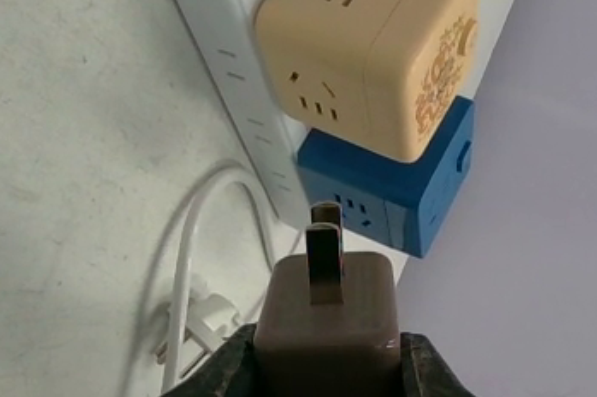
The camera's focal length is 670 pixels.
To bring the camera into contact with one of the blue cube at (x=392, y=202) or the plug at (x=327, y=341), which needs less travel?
the plug

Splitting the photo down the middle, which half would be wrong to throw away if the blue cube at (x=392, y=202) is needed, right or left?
right

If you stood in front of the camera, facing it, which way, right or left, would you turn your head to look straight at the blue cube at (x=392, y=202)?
left

